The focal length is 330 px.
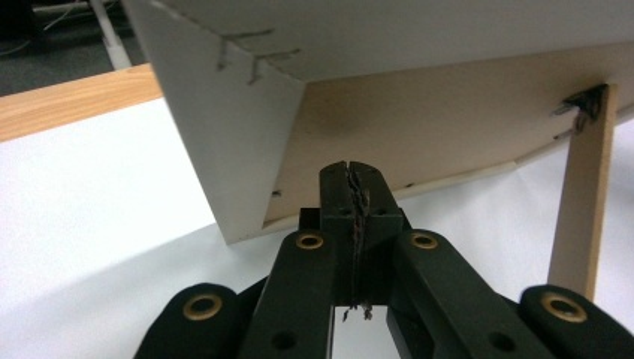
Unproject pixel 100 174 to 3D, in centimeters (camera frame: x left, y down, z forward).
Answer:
(16.2, -0.4, 24.2)

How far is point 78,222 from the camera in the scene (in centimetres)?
21.5

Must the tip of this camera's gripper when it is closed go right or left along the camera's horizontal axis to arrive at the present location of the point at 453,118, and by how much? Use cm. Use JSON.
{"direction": "right", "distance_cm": 4.5}

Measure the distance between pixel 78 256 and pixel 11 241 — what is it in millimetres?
45

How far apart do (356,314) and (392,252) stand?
0.416 ft

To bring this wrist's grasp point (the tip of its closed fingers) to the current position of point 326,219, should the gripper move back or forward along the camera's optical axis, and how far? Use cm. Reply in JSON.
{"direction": "back", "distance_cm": 3.2}

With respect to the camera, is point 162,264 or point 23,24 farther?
point 23,24

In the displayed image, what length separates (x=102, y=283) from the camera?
0.629ft

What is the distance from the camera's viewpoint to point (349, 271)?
3.26 inches

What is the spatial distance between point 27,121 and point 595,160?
41.0cm

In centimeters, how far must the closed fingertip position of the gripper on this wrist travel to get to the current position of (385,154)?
4.5

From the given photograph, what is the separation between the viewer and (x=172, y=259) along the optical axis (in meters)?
0.205

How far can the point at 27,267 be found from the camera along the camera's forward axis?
0.194 meters

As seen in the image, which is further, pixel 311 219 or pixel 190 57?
pixel 311 219

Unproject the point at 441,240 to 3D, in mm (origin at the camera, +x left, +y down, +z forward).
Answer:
(-29, 14, 75)

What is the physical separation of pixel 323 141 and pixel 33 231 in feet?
0.726

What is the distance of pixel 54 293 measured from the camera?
7.30 inches

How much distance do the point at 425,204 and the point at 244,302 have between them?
20.8cm

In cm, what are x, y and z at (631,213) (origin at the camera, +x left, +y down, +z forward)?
(-25.5, 2.7, 26.2)

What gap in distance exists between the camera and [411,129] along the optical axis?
0.129m

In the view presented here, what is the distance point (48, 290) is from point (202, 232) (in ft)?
0.293

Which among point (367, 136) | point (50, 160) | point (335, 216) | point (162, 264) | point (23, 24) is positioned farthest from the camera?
point (23, 24)

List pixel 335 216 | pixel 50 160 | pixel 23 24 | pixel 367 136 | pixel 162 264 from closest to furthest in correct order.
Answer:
pixel 335 216 < pixel 367 136 < pixel 162 264 < pixel 50 160 < pixel 23 24

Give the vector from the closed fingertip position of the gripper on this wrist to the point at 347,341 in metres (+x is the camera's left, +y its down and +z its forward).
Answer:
(-0.008, 0.084, 0.069)

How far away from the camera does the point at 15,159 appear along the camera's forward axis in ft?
0.799

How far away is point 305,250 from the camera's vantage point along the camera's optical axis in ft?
0.232

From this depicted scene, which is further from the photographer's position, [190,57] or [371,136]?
[371,136]
